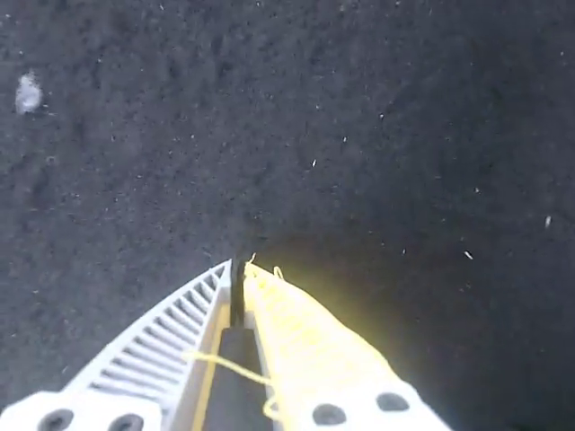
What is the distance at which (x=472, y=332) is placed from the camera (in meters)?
0.13

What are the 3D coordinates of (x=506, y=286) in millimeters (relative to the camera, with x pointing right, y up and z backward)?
(75, -25, -134)

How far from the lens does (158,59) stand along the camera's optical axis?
0.468 feet

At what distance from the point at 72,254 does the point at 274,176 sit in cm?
7.4

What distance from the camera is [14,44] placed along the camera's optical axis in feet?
0.47

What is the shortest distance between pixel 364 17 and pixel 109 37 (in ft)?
0.29

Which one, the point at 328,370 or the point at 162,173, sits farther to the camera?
the point at 162,173

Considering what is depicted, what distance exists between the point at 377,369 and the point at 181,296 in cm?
5.3

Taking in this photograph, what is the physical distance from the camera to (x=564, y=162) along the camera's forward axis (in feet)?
0.45

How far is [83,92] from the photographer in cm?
14.3

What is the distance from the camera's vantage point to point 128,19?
144mm

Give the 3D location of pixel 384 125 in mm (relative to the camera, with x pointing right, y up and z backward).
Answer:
(37, 28, -138)

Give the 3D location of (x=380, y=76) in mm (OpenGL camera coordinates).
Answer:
(36, 45, -140)

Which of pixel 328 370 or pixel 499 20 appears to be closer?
pixel 328 370

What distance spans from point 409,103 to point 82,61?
0.11 meters

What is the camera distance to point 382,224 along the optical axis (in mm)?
136

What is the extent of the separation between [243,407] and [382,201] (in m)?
0.08

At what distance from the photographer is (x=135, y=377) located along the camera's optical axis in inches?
3.22

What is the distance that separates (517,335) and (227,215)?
0.336 ft

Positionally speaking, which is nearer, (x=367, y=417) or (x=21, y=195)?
(x=367, y=417)

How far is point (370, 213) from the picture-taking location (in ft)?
0.45
